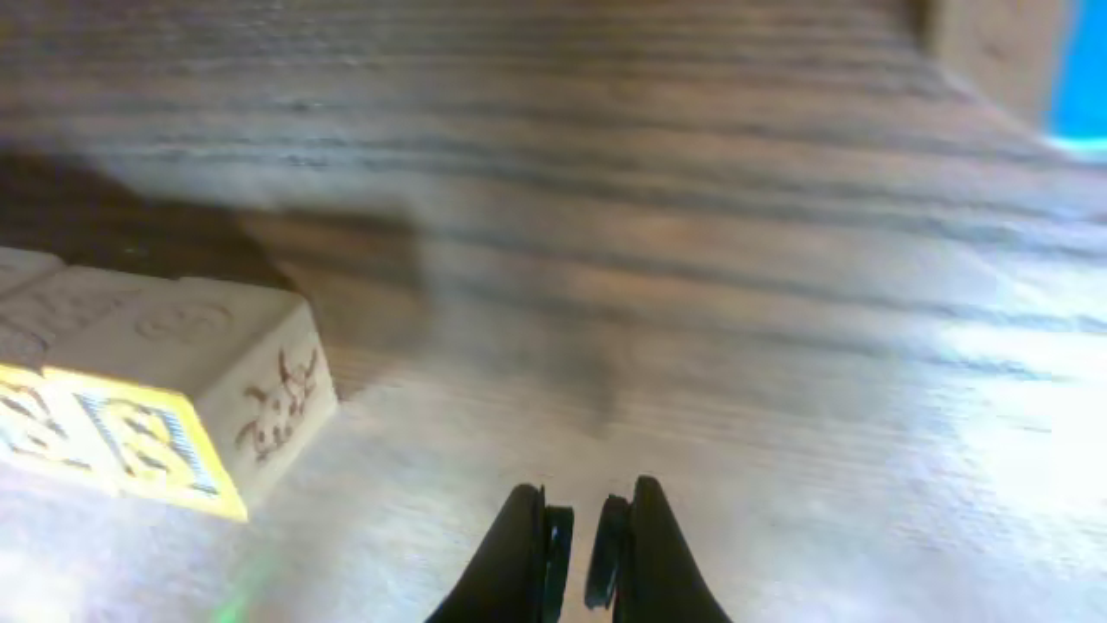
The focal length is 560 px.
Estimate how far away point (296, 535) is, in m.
0.17
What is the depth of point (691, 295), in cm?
8.8
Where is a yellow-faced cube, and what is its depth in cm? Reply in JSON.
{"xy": [194, 372], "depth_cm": 9.0}
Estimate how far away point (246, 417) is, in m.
0.10
